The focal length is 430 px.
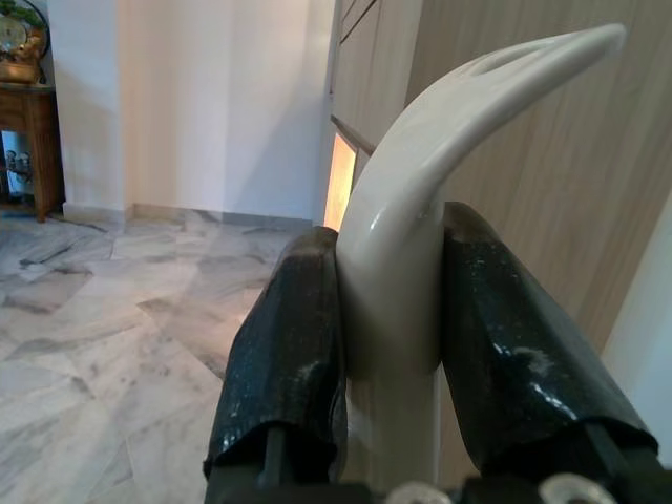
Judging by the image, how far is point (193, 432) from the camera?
110.4cm

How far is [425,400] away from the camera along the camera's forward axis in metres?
0.083

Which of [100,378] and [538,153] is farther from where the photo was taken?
[100,378]

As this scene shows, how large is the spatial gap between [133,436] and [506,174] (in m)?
1.049

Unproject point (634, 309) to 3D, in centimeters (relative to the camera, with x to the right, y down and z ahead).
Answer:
(55.7, 11.4, 79.1)

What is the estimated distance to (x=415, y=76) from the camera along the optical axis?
0.622 metres

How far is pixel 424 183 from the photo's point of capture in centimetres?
6.6

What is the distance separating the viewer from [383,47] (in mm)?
815

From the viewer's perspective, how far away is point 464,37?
60.4 cm

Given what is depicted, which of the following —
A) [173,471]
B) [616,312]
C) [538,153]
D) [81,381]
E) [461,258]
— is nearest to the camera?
[461,258]

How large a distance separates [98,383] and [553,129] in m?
1.303

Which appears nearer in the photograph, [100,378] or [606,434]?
[606,434]

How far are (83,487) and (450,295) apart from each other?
3.753 feet

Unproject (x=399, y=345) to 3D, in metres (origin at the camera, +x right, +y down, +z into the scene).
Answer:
(0.011, 0.017, 0.076)

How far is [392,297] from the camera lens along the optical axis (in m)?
0.072

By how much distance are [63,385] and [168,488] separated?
1.628ft

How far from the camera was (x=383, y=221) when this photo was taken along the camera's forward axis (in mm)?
68

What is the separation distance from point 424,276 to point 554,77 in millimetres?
36

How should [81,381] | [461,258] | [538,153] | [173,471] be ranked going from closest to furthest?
1. [461,258]
2. [538,153]
3. [173,471]
4. [81,381]

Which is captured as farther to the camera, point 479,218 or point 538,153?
point 538,153

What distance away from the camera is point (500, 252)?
0.222ft

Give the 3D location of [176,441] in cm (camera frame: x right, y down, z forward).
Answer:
(-39.7, 48.6, 106.9)

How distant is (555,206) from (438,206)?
28.36 inches
